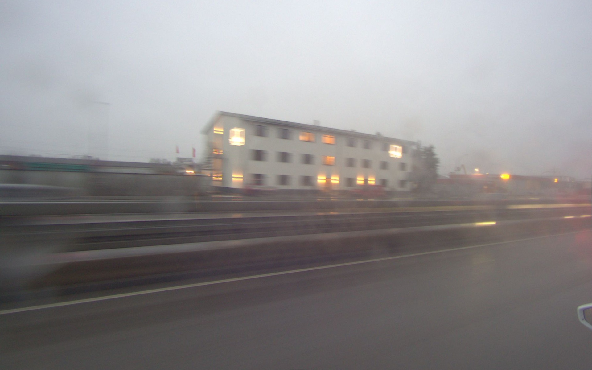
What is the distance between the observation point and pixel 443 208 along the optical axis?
33.2 ft

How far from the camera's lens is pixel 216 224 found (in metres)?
5.80

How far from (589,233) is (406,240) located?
227 inches

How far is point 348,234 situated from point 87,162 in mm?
27273

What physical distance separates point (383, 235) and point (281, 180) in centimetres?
3156

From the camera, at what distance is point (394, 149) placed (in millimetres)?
51834

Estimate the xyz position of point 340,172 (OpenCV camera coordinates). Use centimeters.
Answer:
(630, -209, 4527)

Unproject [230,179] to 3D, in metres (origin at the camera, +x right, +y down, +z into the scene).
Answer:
(-8.84, -1.01, 39.37)

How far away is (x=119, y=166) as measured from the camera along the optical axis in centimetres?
3148

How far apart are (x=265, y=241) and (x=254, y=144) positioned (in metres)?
31.2

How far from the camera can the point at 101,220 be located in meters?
5.41

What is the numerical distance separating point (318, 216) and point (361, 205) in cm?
158

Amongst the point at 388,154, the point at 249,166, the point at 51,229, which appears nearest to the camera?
the point at 51,229

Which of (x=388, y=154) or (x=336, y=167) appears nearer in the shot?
(x=336, y=167)

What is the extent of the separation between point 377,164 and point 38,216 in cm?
4811

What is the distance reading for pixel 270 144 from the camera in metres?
38.7

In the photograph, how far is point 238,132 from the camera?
36.8m

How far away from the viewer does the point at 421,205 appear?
30.5ft

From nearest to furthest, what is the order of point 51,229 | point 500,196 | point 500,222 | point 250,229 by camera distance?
point 51,229, point 250,229, point 500,196, point 500,222

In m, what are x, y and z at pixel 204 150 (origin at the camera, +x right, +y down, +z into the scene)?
(-14.89, -5.72, 48.41)

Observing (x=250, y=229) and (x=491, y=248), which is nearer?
(x=250, y=229)

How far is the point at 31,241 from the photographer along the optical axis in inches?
174

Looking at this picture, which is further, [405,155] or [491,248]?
[405,155]
